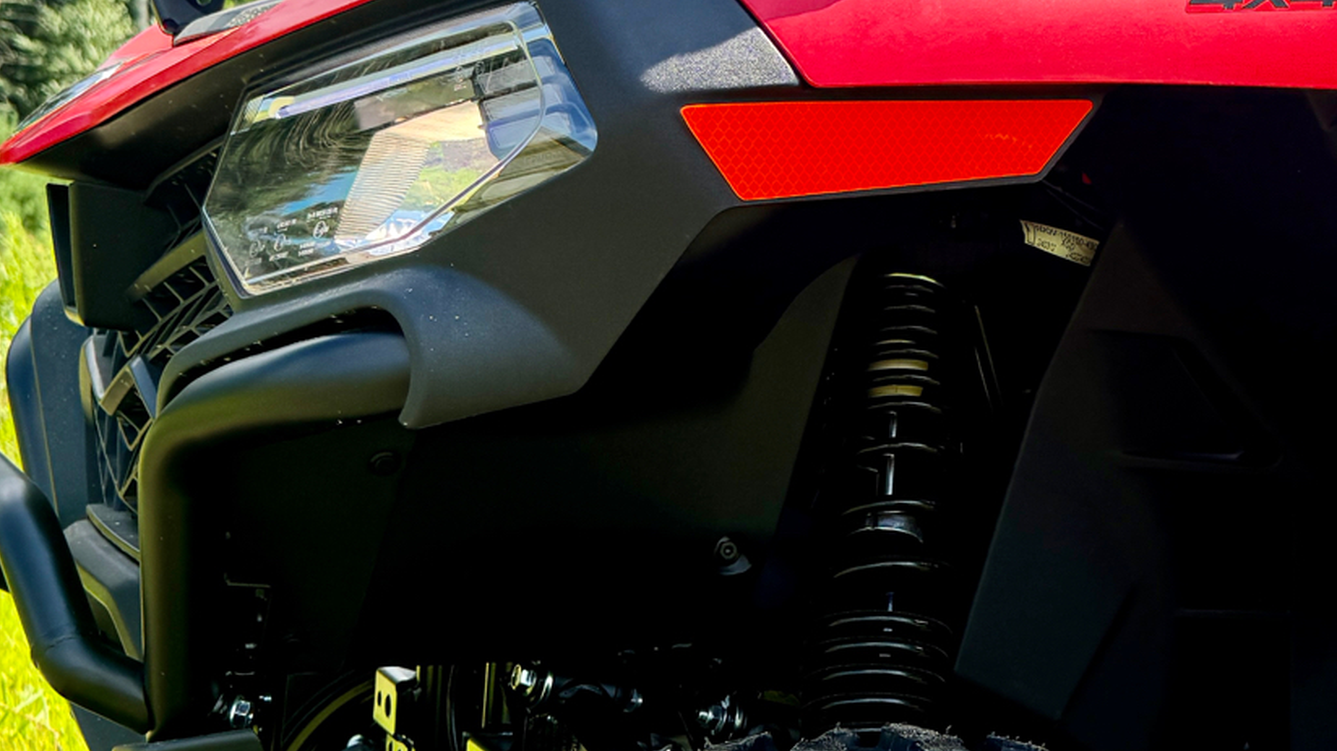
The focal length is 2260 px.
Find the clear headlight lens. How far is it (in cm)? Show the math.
Location: (395, 146)
Opposite edges: (210, 231), (562, 68)
Span in pixels = sqrt((562 - 210)**2 + (231 - 68)**2) = 388 px
Actual span ~ 15.7 cm
Depth = focal length * actual span / span in pixels = 2260 * 15.7 / 388 = 91.4 cm
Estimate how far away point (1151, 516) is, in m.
1.103
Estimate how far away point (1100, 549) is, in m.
1.088
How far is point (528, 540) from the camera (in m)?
1.007
